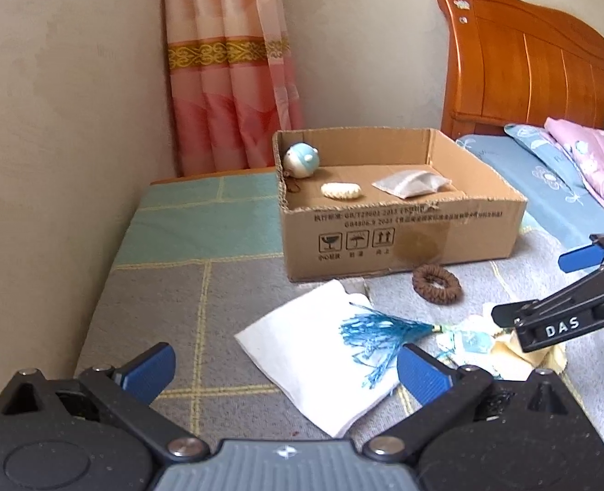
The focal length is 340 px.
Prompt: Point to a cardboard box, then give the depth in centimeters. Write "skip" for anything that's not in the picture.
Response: 405,237, 30.3 centimeters

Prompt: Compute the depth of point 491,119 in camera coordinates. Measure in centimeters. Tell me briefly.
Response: Approximately 109.5 centimeters.

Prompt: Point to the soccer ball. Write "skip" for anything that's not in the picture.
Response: skip

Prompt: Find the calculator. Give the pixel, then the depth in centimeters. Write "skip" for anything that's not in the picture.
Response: skip

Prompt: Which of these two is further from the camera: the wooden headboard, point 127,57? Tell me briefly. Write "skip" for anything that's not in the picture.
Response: I think the wooden headboard.

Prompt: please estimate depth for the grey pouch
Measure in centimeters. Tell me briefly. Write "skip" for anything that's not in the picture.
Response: Close to 41.5 centimeters.

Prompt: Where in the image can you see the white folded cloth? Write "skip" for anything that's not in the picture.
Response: 313,361

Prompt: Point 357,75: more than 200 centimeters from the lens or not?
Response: no

